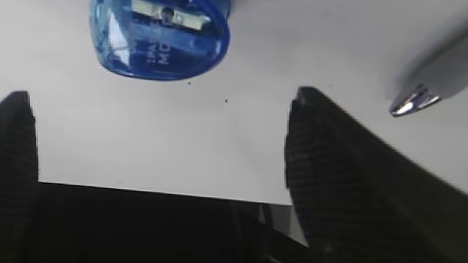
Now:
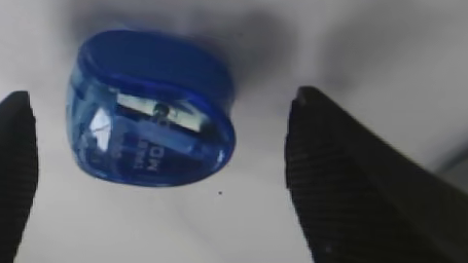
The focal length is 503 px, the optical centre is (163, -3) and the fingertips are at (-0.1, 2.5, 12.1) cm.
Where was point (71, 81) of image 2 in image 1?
out of view
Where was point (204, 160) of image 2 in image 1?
[204, 55]
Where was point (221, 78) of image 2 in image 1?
out of view
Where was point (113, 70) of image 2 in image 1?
out of view
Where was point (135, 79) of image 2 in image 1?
out of view
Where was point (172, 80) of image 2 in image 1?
out of view
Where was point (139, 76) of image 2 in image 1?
out of view
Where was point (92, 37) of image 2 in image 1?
out of view
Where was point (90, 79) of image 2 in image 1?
out of view
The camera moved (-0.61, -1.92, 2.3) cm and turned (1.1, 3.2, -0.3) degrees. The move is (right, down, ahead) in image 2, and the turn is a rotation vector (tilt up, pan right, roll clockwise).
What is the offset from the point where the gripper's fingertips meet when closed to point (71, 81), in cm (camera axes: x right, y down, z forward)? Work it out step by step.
Match in image 1: out of view, so can't triangulate
Estimated depth ≈ 12.0 cm
Right of the camera = (x − centre x) × depth ÷ focal length = (71 − 163) × 12.0 ÷ 503 = -2.2 cm
Down from the camera = (y − centre y) × depth ÷ focal length = (81 − (-3)) × 12.0 ÷ 503 = 2.0 cm
Offset = (right, down, depth) − fingertips = (-2.2, 2.0, 12.0) − (-0.1, 2.5, 12.1) = (-2.1, -0.5, -0.1) cm
Between the fingers? maybe
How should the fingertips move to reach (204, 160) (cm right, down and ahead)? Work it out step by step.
Match in image 1: (204, 55)
Lens distortion: small
Corrected for the turn = (204, 55) rotated by (-1.1, -3.2, 0.3) degrees = (176, 65)
Shift in y = 65 − 160 = -95 px
Pixels from centre = 65 − (-3) = 68 px
Depth = (focal length × move down − pixels from centre × move ahead) ÷ shift = (503 × (-1.92) − 68 × 2.3) ÷ (-95) = (-965.76 − 156.4) ÷ (-95) = -1122.16 ÷ (-95) = 11.8 cm
Right of the camera = (x − centre x) × depth ÷ focal length = (204 − 163) × 11.8 ÷ 503 = 1.0 cm
Down from the camera = (y − centre y) × depth ÷ focal length = (160 − (-3)) × 11.8 ÷ 503 = 3.8 cm
Offset = (right, down, depth) − fingertips = (1.0, 3.8, 11.8) − (-0.1, 2.5, 12.1) = (1.1, 1.3, -0.3) cm
Between the fingers? maybe
